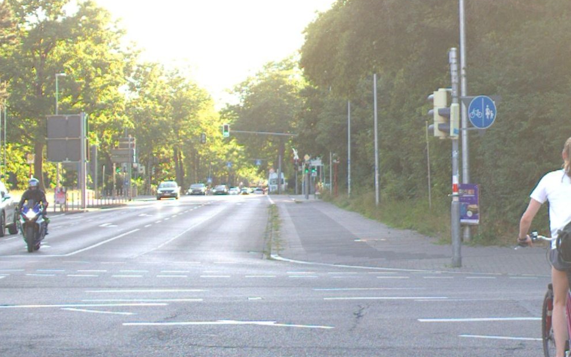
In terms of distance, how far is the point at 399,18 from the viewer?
47.1 meters

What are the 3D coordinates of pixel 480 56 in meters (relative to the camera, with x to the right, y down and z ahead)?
(4.28, -2.67, 43.37)

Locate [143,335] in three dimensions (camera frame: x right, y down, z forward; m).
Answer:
(-1.34, 1.47, 18.72)

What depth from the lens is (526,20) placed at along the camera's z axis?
5041cm

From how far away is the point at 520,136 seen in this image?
4250cm

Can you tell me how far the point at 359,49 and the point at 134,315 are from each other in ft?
99.6

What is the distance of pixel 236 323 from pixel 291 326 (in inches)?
27.9

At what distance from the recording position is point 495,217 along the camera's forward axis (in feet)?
142

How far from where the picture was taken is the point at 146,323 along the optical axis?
1995cm

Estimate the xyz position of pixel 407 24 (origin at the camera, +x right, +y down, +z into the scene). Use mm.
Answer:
(2839, -3556, 45821)

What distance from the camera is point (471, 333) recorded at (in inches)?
734

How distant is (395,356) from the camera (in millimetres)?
16670

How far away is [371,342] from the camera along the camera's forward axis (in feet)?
58.3

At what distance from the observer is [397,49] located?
5059 centimetres
